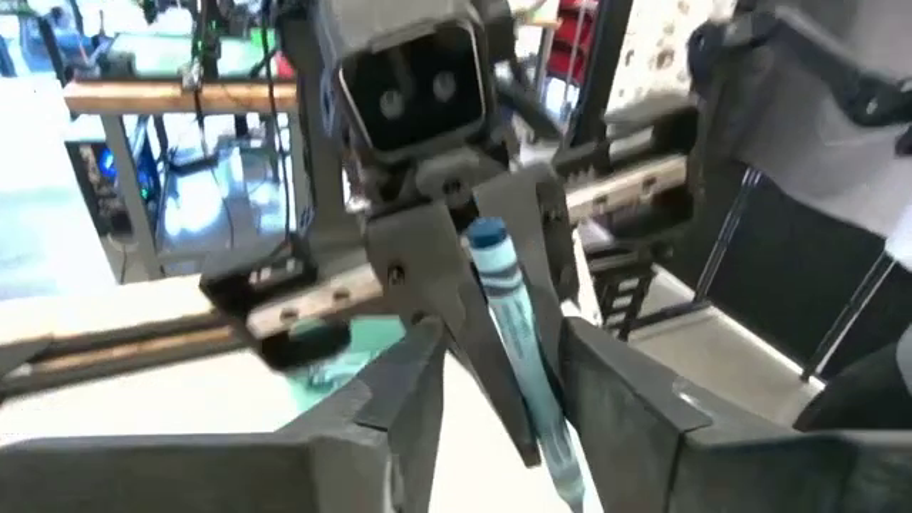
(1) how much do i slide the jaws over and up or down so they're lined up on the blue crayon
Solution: left: 0.3 centimeters, up: 2.4 centimeters
